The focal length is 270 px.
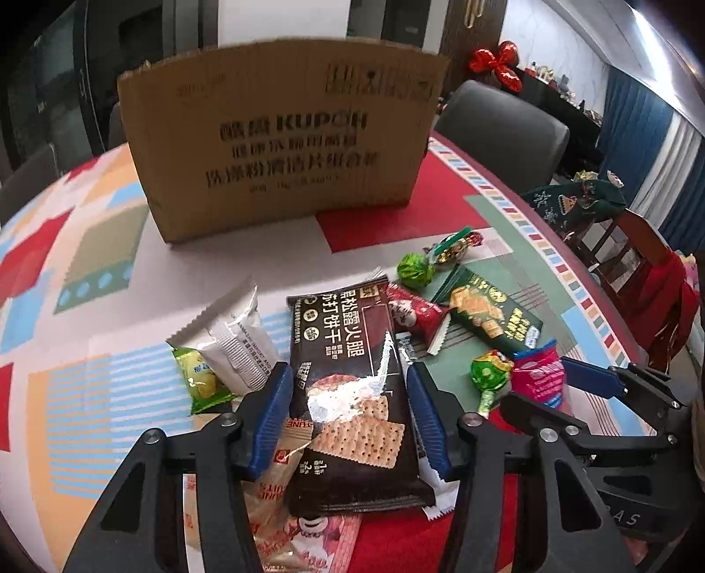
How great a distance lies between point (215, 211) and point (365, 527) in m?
0.233

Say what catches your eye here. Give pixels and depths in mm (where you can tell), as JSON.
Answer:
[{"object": "open cardboard box", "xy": [282, 146], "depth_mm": 164}, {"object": "white sachet", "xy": [238, 335], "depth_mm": 115}, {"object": "tan packet", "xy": [282, 459], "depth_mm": 89}, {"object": "patterned tablecloth", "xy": [88, 397]}, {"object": "dark brown cracker pack", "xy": [348, 344], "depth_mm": 131}]

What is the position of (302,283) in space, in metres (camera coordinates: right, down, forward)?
(-0.032, -0.012, 0.185)

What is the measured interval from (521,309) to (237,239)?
23.2 centimetres

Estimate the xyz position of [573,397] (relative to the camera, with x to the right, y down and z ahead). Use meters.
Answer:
(0.173, 0.075, 0.145)

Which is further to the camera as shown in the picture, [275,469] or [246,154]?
[246,154]

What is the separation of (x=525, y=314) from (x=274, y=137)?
0.723ft

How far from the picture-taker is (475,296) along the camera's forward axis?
179 millimetres

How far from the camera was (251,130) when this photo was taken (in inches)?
5.73

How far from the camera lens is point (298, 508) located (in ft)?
0.294

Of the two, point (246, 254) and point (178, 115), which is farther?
point (246, 254)

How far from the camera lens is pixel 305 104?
0.142m

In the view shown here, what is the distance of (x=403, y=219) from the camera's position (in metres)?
0.239

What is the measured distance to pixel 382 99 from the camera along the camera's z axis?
153 mm

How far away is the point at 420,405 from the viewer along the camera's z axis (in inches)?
3.69

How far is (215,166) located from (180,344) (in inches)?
4.99

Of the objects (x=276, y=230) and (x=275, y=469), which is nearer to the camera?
(x=275, y=469)

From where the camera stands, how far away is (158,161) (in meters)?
0.133
